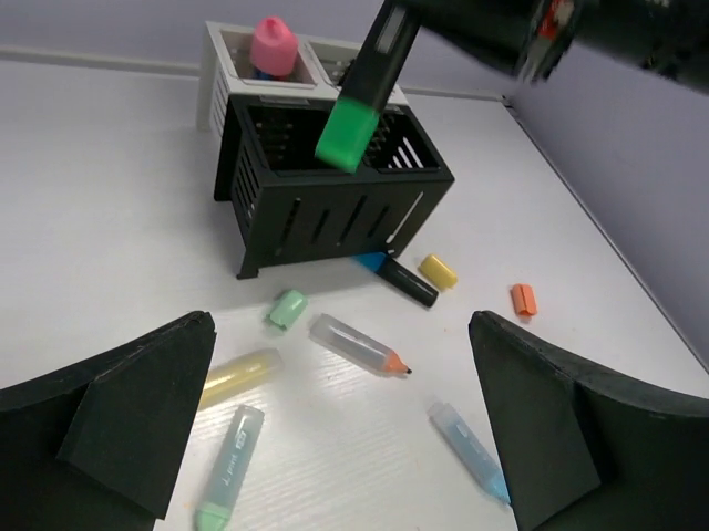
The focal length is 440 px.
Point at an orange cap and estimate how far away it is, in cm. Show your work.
Position in the image: (523, 293)
Opposite edges: (521, 284), (526, 315)
Apparent size = √((526 - 521)² + (315 - 284)²) = 31 px
Actual size ≈ 3.9 cm
Depth = focal length · actual size / apparent size = 440 · 3.9 / 31 = 55.4 cm
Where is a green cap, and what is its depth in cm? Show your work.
Position in the image: (350, 126)
Opposite edges: (333, 164), (361, 103)
Apparent size = √((361 - 333)² + (164 - 103)²) = 67 px
Actual size ≈ 3.7 cm
Depth = focal length · actual size / apparent size = 440 · 3.7 / 67 = 24.3 cm
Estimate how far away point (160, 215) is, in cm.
41.8
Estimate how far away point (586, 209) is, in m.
0.722
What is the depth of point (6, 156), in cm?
39.3
